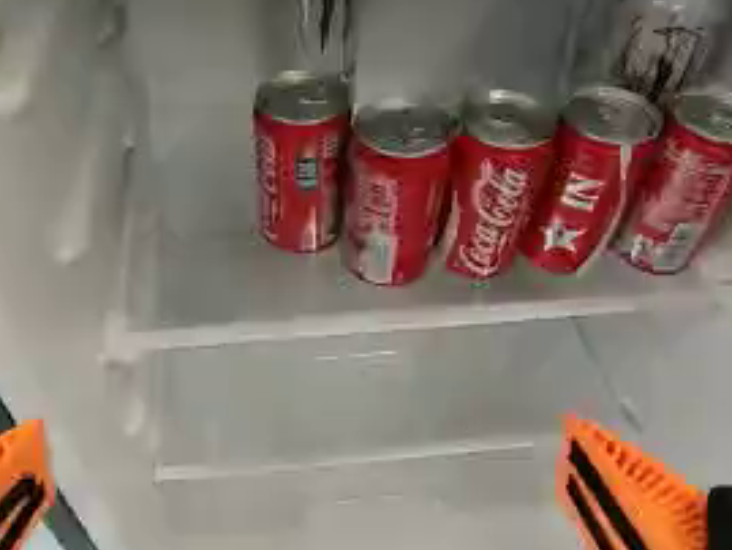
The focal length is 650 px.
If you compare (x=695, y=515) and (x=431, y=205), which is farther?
(x=431, y=205)

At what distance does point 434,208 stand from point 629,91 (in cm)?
14.7

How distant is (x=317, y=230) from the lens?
0.410 m

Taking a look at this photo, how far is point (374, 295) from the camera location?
1.322ft

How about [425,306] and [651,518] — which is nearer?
[651,518]

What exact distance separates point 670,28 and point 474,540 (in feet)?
1.658

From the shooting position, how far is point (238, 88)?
21.66 inches

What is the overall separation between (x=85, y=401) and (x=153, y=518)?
0.651 feet

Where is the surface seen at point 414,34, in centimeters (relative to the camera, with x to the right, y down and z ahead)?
(3.9, -19.8, 55.0)

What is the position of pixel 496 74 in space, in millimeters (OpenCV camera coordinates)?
(112, -174, 589)

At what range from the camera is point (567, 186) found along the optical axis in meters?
0.382

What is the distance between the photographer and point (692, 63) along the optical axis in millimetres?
402

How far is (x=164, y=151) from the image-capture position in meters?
0.561

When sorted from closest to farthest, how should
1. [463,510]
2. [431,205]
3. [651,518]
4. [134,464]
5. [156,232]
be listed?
[651,518]
[431,205]
[134,464]
[156,232]
[463,510]

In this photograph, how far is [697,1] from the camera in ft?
1.235

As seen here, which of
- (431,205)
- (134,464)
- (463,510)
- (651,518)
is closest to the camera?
(651,518)

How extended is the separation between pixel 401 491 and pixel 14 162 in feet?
1.804

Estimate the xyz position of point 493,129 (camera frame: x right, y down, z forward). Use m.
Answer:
(0.067, -0.077, 0.359)

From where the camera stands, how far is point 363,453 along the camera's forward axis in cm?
51.7

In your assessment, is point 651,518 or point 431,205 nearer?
point 651,518

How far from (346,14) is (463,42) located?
133mm

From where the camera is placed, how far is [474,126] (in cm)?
36.0

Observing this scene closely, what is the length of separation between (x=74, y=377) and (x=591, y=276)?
12.21 inches
